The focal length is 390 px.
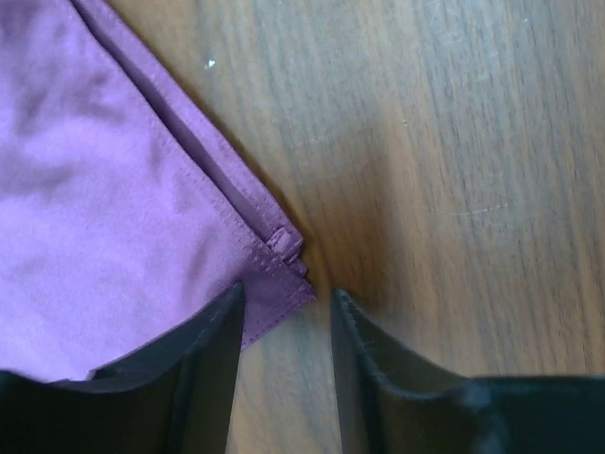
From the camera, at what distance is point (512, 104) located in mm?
124

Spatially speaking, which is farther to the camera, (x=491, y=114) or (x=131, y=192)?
(x=131, y=192)

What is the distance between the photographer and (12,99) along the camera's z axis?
16.0 cm

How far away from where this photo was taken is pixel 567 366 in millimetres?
139

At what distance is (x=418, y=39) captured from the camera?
0.125m

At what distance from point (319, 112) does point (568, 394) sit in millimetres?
119

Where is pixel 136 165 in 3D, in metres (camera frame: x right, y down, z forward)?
(-0.065, -0.024, 0.154)

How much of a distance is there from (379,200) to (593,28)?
0.265 ft

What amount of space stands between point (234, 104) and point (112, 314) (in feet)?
0.352

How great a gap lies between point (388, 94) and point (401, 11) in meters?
0.026

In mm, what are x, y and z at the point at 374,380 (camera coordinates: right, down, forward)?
(13, 27, 68)

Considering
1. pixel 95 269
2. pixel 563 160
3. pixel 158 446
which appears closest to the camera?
pixel 158 446

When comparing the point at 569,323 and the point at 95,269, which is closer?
the point at 569,323

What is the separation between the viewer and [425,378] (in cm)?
7.0

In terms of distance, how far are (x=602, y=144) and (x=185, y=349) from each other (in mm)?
136

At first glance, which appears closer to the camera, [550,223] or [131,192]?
[550,223]

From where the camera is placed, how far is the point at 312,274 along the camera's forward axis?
152 mm

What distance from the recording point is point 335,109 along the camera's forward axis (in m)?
0.136

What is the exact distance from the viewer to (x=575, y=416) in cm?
3.1

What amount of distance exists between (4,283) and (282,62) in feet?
0.543

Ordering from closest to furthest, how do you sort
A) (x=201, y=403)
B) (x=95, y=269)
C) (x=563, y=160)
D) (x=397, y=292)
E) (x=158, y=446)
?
(x=158, y=446) → (x=201, y=403) → (x=563, y=160) → (x=397, y=292) → (x=95, y=269)

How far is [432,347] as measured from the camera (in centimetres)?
14.8

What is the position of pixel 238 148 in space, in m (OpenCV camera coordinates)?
(-0.024, -0.029, 0.146)
